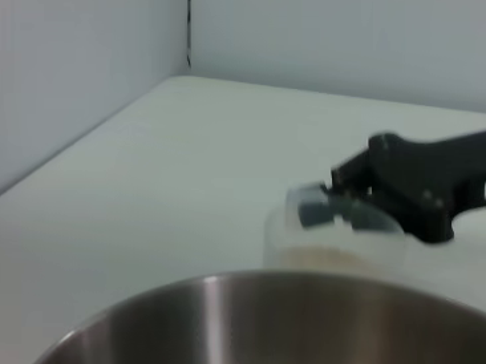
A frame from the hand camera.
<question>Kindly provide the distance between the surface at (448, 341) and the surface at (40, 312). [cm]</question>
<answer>They're about 24.4 cm apart.</answer>
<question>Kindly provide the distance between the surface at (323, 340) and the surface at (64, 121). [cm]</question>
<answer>They're about 39.0 cm apart.</answer>
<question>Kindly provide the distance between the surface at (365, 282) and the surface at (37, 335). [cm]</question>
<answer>They're about 20.1 cm apart.</answer>
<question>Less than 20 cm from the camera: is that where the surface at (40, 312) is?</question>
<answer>no</answer>
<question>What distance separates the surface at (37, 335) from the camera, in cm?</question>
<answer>Maybe 45.4 cm.</answer>
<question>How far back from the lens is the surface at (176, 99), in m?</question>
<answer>The camera is 0.814 m from the surface at (176, 99).</answer>
